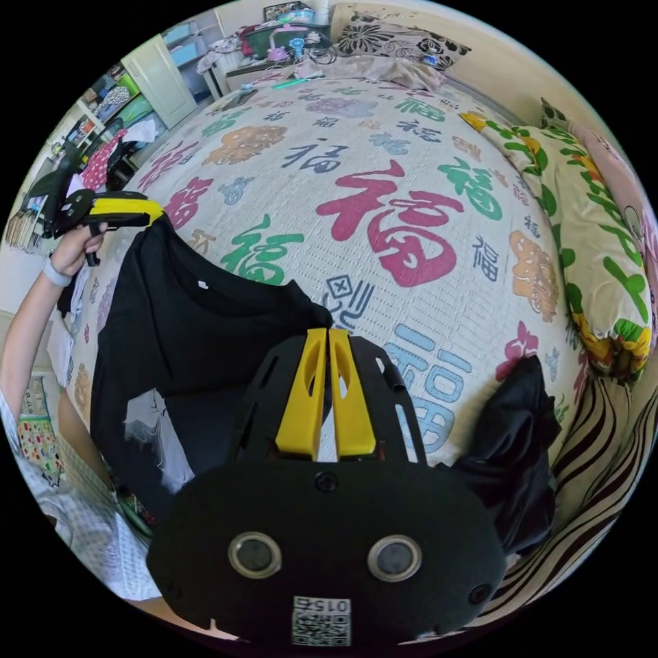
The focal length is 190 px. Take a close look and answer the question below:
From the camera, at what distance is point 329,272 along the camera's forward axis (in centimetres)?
24.8

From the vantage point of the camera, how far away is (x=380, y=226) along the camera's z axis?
9.93 inches

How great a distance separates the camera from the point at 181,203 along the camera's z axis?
0.913 ft

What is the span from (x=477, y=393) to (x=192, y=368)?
428mm

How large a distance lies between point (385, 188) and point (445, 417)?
1.213ft

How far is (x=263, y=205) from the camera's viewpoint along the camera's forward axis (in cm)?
26.3

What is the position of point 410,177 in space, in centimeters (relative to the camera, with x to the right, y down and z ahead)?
(15.0, -28.8, 26.5)

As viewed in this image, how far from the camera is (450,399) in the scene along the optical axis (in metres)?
0.229

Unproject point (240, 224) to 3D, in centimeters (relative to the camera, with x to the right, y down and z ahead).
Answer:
(-14.4, -17.6, 26.1)

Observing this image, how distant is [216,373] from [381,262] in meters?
0.277

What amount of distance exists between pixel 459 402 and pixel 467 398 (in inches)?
0.63

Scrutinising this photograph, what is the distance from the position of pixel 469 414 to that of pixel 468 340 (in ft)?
0.363

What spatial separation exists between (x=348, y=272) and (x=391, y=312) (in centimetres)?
7.7

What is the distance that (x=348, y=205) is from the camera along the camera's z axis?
257mm

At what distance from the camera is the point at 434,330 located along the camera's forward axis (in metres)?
0.237

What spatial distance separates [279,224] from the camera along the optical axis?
0.844ft

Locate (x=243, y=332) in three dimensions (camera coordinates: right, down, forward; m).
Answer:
(-0.116, -0.001, 0.244)

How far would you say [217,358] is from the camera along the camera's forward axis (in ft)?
0.796
